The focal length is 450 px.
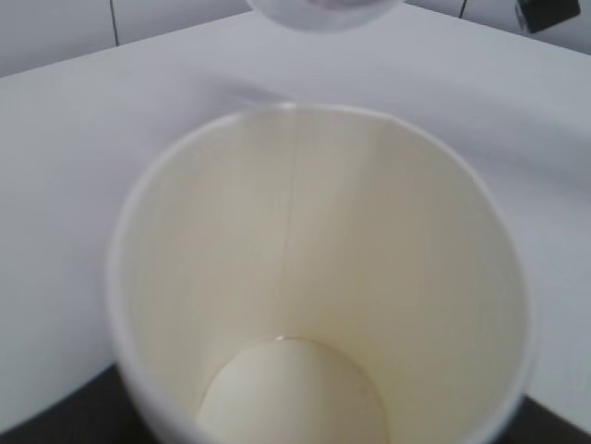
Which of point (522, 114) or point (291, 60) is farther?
point (291, 60)

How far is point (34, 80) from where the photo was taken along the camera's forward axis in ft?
1.094

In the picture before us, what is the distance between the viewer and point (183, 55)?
399 mm

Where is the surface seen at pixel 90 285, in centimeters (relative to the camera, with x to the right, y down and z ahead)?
(-8.6, 3.3, 19.2)

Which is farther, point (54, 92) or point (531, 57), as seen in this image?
point (531, 57)

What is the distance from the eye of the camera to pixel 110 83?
0.342 metres

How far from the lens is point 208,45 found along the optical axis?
0.425 metres

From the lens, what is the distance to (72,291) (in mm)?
189

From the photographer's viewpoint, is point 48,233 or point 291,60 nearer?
point 48,233

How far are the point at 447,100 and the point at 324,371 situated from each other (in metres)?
0.302

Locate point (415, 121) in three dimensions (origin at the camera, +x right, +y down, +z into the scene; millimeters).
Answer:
(92, -65, 349)

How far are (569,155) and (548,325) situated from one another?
179 millimetres

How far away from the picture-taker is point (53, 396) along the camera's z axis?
15.4 cm

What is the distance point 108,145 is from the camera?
0.277 m

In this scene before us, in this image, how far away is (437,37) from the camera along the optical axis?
52.5 cm

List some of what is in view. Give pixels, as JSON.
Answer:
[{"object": "cup", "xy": [314, 277]}]

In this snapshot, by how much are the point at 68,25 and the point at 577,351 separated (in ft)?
1.319

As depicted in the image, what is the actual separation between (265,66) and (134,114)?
0.139 meters
